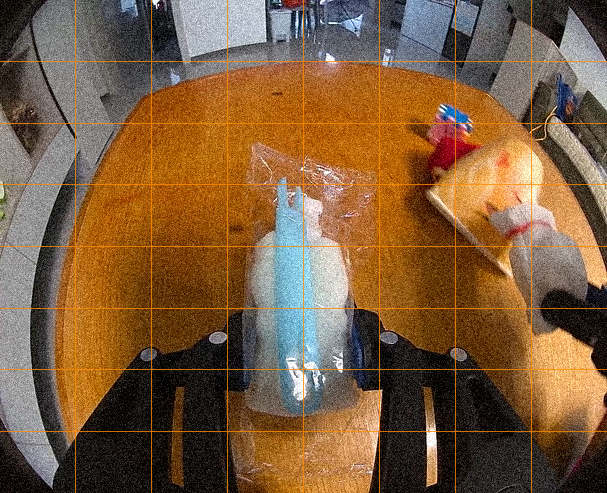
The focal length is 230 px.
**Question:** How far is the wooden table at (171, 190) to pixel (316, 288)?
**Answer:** 14.3 centimeters

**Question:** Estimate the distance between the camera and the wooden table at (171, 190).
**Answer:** 15.8 centimeters

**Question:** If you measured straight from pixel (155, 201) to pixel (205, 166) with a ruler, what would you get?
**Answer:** 4.9 centimeters

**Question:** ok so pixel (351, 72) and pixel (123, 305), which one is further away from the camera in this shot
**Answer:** Pixel (351, 72)

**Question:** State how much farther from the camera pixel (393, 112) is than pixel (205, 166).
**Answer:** 5.0 centimeters

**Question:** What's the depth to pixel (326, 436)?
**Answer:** 8.7 centimeters

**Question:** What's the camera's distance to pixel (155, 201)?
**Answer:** 15.3 centimeters

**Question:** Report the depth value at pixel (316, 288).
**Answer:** 8.4 centimeters

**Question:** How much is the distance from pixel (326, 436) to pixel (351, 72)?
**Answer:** 40.5 centimeters

